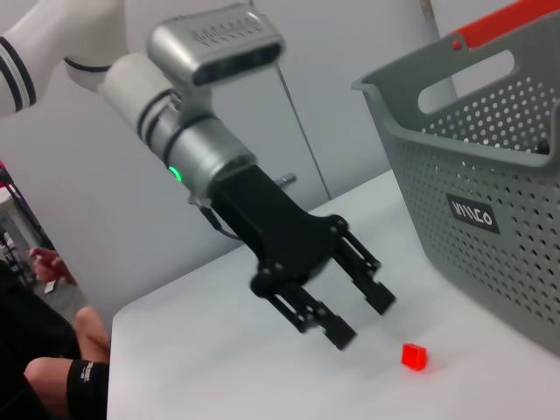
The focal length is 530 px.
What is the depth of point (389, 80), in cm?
51.2
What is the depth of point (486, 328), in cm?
42.7
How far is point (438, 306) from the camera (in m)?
0.475
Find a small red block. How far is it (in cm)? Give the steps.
Location: (415, 354)
Edges: (402, 357), (426, 357)
Size in the image = 426 − 402 = 24 px
Physical size ≈ 1.9 cm
Depth = focal length × physical size ÷ size in the image = 530 × 1.9 ÷ 24 = 42.0 cm
